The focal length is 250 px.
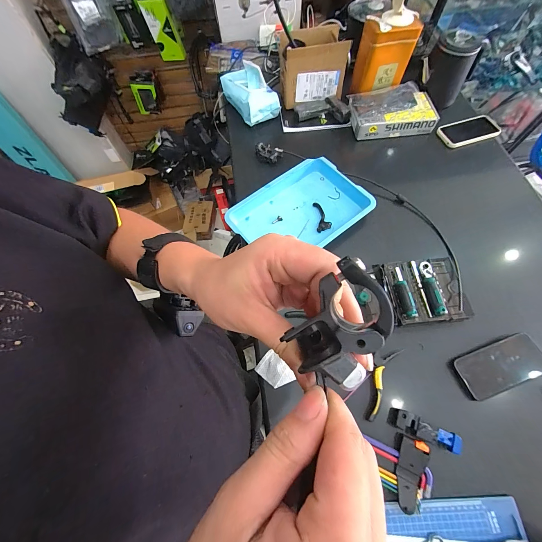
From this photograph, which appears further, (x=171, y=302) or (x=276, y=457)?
(x=171, y=302)

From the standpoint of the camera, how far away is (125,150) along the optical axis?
152.6 centimetres

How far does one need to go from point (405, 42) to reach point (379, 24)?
0.293ft

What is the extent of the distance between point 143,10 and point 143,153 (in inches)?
28.83

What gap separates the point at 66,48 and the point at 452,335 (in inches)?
64.77

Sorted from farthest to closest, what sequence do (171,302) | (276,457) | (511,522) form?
1. (511,522)
2. (171,302)
3. (276,457)

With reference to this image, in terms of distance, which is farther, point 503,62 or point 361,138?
point 503,62

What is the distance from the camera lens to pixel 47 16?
0.92 meters

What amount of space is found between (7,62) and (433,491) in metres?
1.90

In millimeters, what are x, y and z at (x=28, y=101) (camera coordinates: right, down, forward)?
(-1088, -758, 1115)

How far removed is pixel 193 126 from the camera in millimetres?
1429

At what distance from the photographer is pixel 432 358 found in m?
0.50

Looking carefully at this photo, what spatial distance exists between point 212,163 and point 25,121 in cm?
86.5

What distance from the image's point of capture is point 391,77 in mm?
736

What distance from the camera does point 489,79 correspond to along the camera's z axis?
148.5cm

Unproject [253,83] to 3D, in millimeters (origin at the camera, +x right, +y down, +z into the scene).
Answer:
(-52, -558, 742)

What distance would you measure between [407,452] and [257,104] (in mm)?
916

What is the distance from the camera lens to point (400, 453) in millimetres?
434

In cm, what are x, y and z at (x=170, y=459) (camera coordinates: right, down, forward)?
(-8.4, 15.8, 20.9)

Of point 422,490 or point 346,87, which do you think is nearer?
point 422,490

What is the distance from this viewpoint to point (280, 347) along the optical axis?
159 mm

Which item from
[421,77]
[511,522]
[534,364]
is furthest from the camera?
[421,77]

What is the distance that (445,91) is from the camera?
0.79 metres
